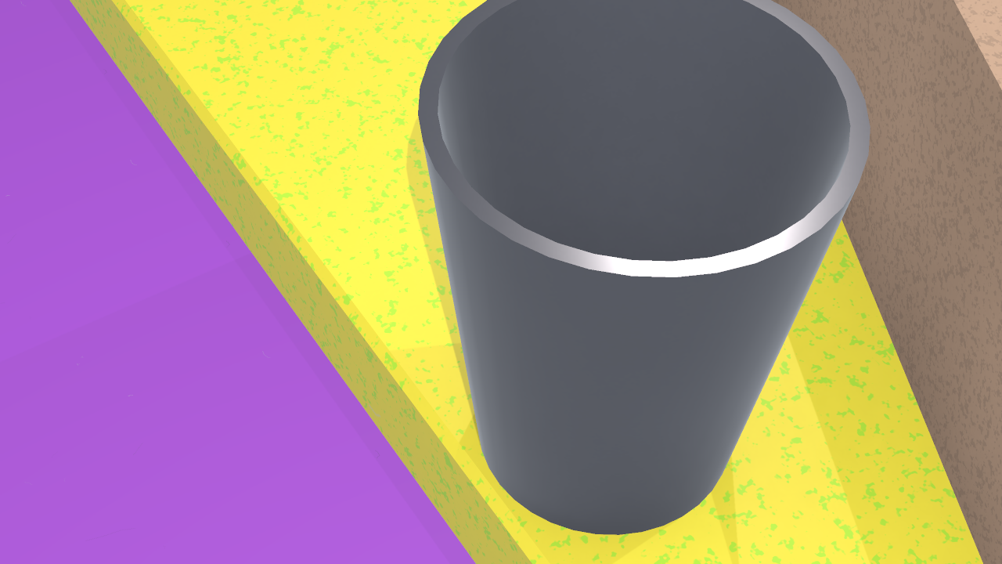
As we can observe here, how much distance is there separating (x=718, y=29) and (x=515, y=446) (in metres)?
0.08

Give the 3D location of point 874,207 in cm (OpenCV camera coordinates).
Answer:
(7.5, -1.5, 33.0)

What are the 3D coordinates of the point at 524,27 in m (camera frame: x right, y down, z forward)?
(0.004, -0.042, 0.270)

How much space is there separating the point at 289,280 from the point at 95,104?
0.95m

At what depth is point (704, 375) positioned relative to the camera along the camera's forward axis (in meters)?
0.25

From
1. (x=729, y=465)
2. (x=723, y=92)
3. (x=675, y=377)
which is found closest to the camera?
(x=675, y=377)

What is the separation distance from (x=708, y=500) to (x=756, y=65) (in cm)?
8.2

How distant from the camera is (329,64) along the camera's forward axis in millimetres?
378

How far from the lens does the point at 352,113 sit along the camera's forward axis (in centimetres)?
36.7

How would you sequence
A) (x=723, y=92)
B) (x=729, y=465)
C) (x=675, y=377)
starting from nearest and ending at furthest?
(x=675, y=377) < (x=723, y=92) < (x=729, y=465)

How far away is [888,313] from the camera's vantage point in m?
0.33

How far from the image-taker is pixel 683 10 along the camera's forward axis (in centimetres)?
27.3

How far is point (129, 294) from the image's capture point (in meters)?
1.14

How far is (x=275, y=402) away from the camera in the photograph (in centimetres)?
107.8

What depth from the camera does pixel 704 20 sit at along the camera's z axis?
273 millimetres

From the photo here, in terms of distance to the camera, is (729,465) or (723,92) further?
(729,465)

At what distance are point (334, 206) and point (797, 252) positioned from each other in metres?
0.14

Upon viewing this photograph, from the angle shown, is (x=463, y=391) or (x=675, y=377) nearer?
(x=675, y=377)

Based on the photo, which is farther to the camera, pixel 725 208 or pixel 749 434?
pixel 749 434

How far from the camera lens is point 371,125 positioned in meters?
0.36

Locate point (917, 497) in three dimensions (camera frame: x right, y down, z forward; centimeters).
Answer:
(7.7, 4.0, 30.4)

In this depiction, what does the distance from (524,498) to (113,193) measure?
3.122ft

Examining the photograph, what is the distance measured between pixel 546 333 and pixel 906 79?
102 mm
